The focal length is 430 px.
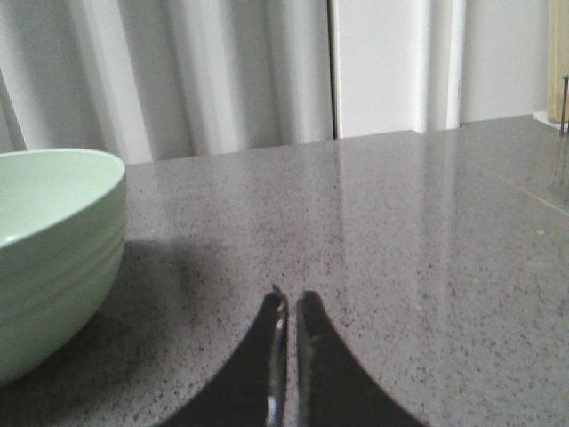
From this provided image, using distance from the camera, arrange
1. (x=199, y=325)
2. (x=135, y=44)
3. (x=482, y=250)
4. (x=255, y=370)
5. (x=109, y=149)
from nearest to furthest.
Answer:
(x=255, y=370)
(x=199, y=325)
(x=482, y=250)
(x=135, y=44)
(x=109, y=149)

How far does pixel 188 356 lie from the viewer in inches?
9.61

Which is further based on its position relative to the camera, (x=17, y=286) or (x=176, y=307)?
(x=176, y=307)

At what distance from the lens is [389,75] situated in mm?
631

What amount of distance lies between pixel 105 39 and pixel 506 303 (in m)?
0.558

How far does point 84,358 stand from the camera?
250 millimetres

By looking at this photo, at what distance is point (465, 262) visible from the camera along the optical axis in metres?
0.307

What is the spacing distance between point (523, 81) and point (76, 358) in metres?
0.681

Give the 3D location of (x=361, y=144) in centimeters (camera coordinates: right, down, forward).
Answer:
(10.4, -8.4, 61.5)

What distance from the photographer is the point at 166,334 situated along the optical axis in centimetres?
26.4

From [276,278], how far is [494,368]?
0.148m

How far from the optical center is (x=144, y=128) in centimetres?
62.1

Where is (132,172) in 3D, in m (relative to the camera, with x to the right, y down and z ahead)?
(-0.210, -0.043, 0.592)

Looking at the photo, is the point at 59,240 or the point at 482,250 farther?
the point at 482,250

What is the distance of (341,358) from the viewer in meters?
0.081

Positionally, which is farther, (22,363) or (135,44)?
(135,44)

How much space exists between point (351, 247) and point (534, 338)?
0.141m

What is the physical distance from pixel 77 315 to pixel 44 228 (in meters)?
0.060

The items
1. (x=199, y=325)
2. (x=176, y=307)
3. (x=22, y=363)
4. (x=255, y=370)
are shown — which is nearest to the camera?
(x=255, y=370)

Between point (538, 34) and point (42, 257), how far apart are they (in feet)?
2.294

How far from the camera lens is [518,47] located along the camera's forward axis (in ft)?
2.090

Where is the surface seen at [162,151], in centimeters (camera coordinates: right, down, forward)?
(-18.6, -7.8, 64.4)

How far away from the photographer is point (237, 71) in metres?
0.605
